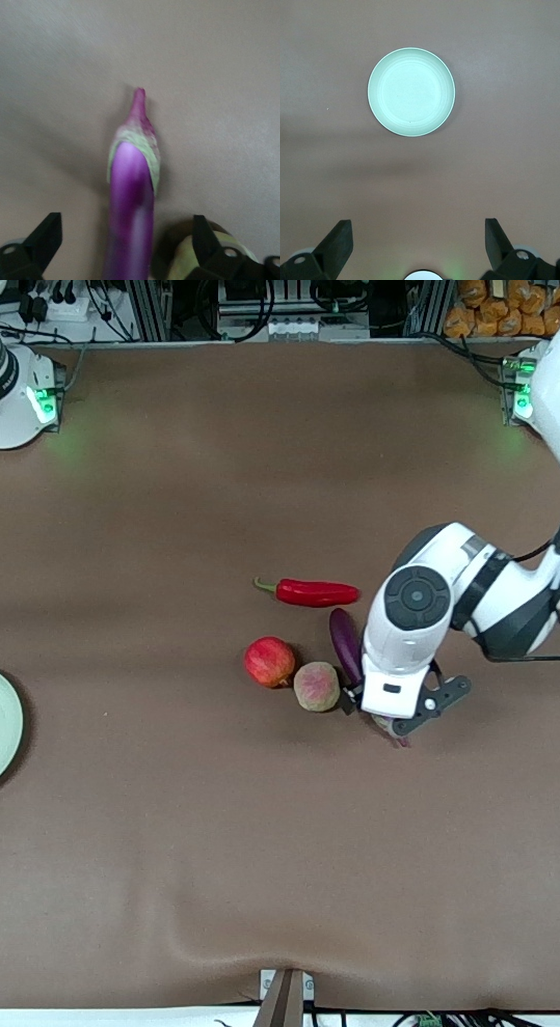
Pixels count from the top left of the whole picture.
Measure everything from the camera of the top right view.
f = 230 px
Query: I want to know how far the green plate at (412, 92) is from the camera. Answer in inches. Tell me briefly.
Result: Relative to the camera, the green plate at (412, 92) sits at a depth of 23.6 in.
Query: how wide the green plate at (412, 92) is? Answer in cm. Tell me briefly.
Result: Side to side, the width of the green plate at (412, 92) is about 22.9 cm.
